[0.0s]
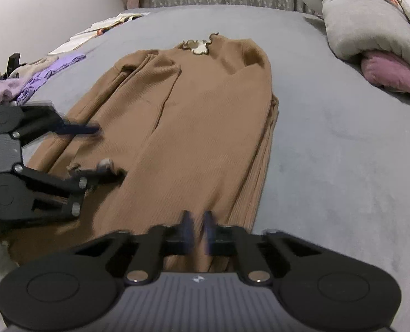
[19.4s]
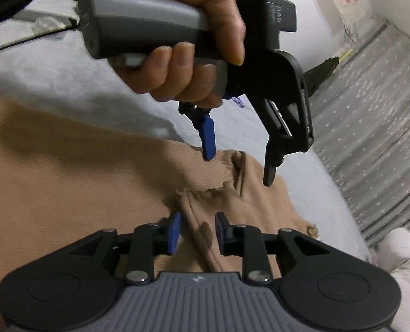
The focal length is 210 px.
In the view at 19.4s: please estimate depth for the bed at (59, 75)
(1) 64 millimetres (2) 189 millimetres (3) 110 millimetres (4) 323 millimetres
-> 2
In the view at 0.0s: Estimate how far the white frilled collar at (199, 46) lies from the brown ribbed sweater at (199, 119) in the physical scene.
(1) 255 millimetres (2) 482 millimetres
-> 1
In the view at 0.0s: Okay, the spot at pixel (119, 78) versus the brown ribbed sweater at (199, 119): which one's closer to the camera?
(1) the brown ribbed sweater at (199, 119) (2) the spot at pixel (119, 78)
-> 1
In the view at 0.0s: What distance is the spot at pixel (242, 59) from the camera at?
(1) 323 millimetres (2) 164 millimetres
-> 1
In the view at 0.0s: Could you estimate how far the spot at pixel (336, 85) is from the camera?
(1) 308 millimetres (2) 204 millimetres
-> 1
